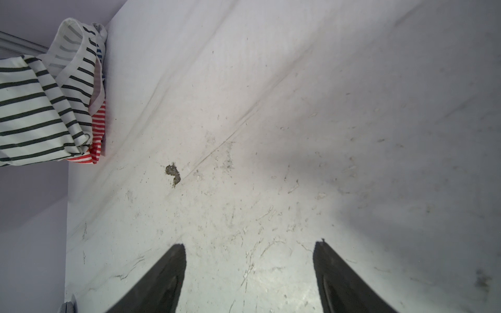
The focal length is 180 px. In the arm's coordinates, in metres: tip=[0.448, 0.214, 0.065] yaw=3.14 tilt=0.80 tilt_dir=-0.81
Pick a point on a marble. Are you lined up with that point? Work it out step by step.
Marble: pixel (321, 114)
Spot straight below the gripper: (284, 231)
Offset right in the picture ≈ 0.029 m
Offset up in the picture ≈ 0.078 m
Picture right, in the arm's axes = (cos(yaw), sin(yaw)) = (cos(3.14), sin(3.14)) = (-1.000, 0.002)
Picture up, in the arm's axes = (-sin(yaw), cos(yaw)) = (-0.002, -1.000)
Move = offset right * picture right + offset up * picture up = 0.029 * (-1.000, 0.002) + 0.078 * (-0.002, -1.000) = (-0.029, -0.078) m
Target = tip + move = (0.448, 0.214) + (-0.029, -0.078) = (0.419, 0.136) m
Length of the move = sqrt((-0.029)^2 + (-0.078)^2) = 0.083 m
Lined up (within 0.02 m)? 0.083 >= 0.02, so no
